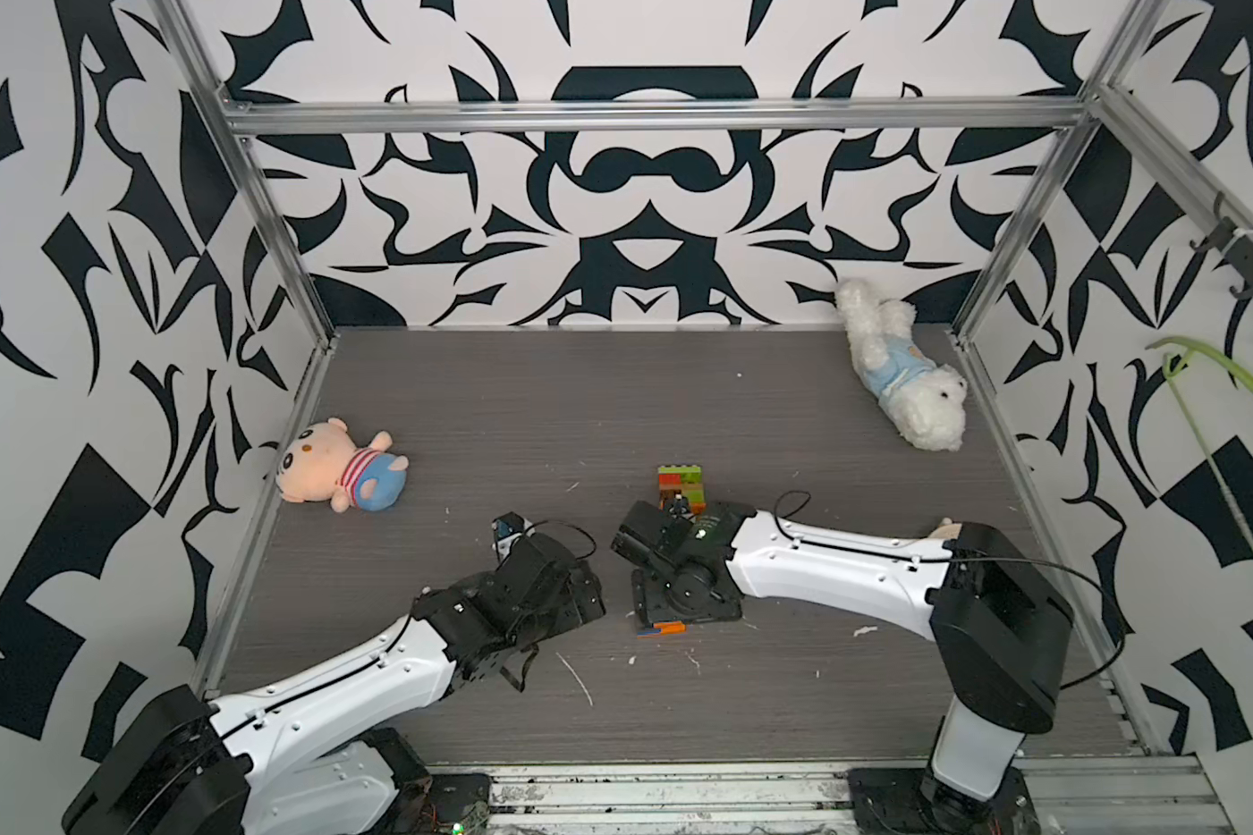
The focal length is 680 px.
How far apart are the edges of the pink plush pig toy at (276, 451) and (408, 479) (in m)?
0.185
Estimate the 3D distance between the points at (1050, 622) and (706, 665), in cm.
45.3
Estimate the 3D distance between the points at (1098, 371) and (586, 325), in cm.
81.1
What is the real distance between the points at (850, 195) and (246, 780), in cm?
105.1
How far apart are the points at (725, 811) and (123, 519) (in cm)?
77.6
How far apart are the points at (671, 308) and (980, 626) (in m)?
0.867
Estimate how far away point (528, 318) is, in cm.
125.1
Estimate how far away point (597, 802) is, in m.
0.765
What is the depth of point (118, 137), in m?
0.762
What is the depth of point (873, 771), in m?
0.775
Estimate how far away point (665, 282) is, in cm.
119.3
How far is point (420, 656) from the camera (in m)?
0.554
